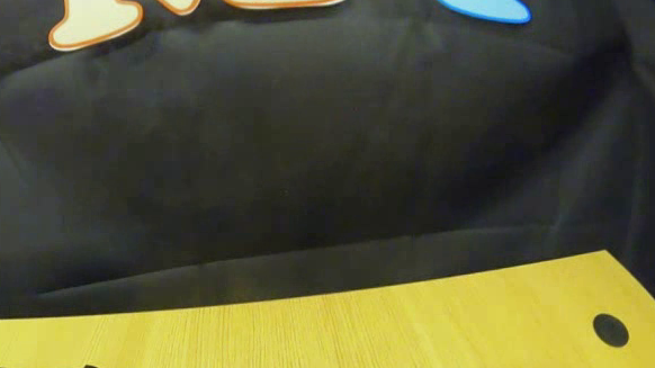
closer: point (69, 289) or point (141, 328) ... point (141, 328)
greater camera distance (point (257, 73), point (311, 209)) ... point (311, 209)
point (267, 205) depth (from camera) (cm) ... 46
